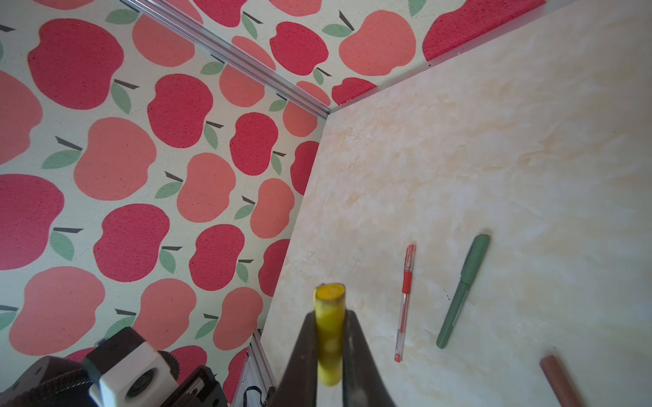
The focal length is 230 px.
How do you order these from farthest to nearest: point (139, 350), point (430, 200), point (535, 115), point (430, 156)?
point (430, 156) → point (430, 200) → point (535, 115) → point (139, 350)

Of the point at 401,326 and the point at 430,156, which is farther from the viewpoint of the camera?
the point at 430,156

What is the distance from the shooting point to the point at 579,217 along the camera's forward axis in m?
0.216

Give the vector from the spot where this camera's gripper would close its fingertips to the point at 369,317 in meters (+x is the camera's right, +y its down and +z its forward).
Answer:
(0.069, 0.138, 0.285)

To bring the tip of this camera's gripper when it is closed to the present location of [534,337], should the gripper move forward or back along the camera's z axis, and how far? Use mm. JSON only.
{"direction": "forward", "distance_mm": 122}

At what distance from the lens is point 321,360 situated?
0.285 feet

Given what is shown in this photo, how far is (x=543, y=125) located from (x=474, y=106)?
95 millimetres

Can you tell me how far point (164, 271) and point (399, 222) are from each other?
62.2 centimetres

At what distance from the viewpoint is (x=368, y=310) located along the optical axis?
0.386 m

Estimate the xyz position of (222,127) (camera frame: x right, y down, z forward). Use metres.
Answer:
(-0.307, -0.189, 0.665)

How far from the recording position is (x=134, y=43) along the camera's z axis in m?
0.554

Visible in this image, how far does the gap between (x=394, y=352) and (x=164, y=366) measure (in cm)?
28.4

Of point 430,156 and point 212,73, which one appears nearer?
point 430,156

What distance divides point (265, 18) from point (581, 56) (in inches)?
21.85

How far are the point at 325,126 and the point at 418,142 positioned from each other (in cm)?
41.4

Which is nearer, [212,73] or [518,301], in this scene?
[518,301]

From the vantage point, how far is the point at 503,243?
25.9cm

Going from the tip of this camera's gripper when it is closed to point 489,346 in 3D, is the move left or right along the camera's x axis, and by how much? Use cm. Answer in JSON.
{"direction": "right", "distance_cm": 17.2}

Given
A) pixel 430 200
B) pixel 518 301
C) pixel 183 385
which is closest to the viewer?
pixel 183 385

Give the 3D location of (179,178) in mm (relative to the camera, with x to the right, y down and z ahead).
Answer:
(-402, -45, 616)

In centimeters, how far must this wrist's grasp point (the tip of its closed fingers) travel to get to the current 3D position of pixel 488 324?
24.6

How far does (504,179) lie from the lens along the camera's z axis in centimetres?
27.8

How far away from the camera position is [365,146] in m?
0.541

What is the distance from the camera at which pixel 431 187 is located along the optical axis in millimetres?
358

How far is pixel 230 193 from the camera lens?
26.99 inches

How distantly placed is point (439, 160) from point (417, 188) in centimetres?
5.2

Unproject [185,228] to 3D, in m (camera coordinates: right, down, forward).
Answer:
(-0.393, 0.083, 0.631)
